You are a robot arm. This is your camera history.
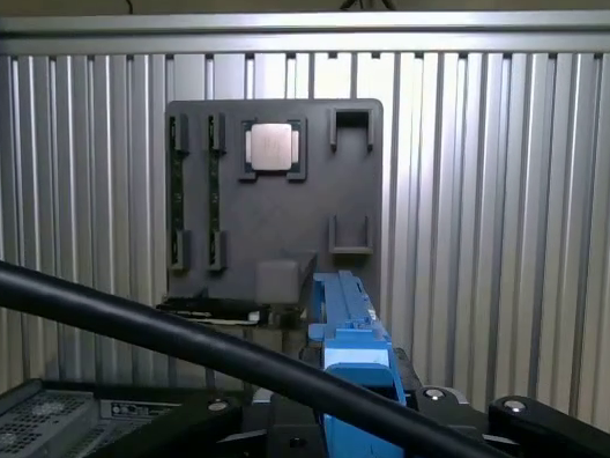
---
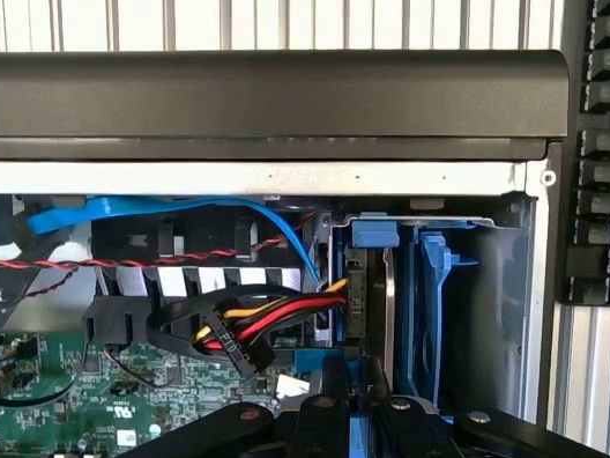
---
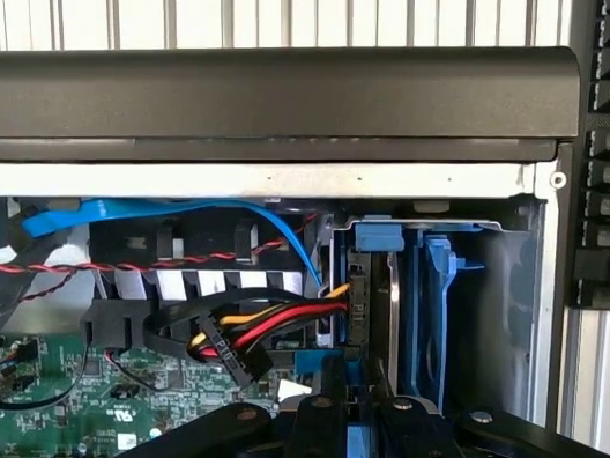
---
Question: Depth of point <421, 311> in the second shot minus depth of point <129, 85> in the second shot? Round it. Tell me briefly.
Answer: 5 centimeters behind.

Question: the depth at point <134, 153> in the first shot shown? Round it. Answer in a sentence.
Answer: It's roughly 46 centimeters from the lens.

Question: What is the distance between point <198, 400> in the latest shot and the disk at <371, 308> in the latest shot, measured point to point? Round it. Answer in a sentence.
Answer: It's about 20 centimeters.

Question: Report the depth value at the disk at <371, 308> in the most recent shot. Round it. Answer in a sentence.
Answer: I'd estimate 16 centimeters.

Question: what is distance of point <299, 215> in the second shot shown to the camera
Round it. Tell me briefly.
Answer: Roughly 21 centimeters from the viewpoint.

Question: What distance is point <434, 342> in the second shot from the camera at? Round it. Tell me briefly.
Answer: Roughly 19 centimeters.

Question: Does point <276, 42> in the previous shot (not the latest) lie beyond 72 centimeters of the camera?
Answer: nope

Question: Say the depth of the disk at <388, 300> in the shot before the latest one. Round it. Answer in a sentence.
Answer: The depth is 17 centimeters.

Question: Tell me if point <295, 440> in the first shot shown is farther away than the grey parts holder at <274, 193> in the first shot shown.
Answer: nope

